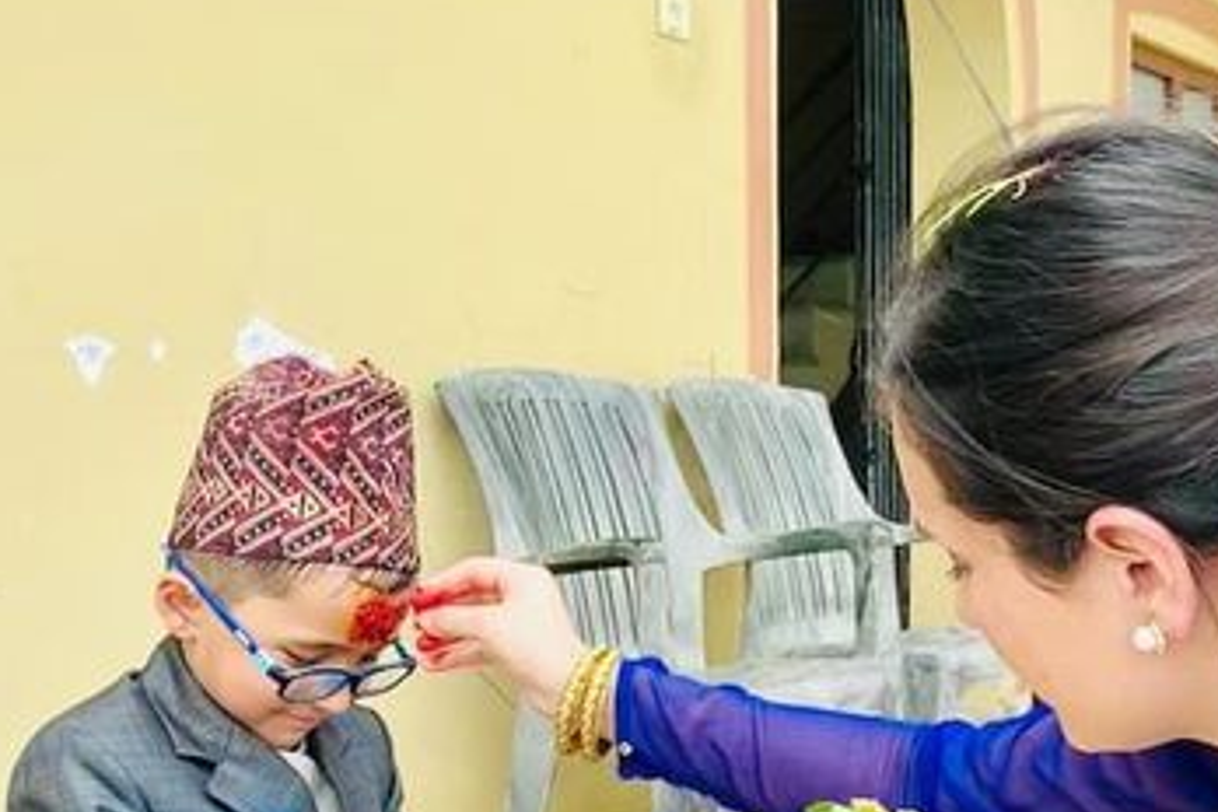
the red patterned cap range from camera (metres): 1.8
